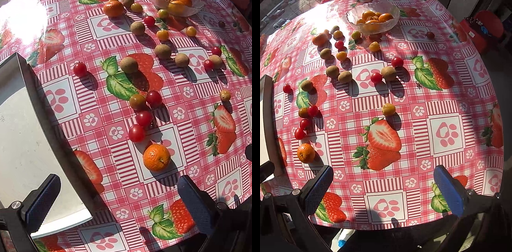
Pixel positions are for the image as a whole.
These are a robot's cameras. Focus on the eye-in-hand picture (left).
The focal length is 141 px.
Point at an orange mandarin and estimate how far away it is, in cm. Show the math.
Location: (156, 157)
Edge pixels: (145, 167), (166, 148)
Span in pixels = sqrt((166 - 145)^2 + (167 - 148)^2) = 28 px
Physical span ≈ 3.6 cm
Distance from the camera = focal length * physical span / span in pixels = 141 * 3.6 / 28 = 18.1 cm
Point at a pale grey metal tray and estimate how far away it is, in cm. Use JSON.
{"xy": [10, 143], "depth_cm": 19.1}
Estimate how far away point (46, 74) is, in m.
0.197
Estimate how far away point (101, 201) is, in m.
0.195
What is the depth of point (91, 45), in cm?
20.0
